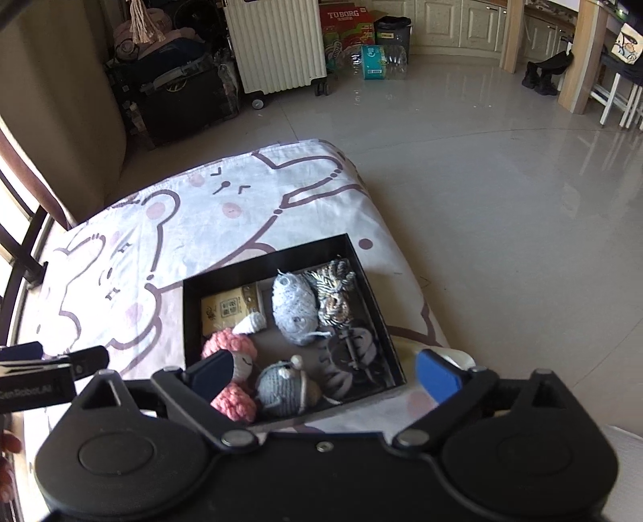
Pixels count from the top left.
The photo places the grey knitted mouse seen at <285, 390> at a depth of twenty-six centimetres.
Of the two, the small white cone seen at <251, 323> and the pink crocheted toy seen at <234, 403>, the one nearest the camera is the pink crocheted toy.
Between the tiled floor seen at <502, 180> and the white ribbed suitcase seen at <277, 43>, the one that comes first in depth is the tiled floor.
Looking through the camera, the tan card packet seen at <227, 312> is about thirty-three centimetres away.
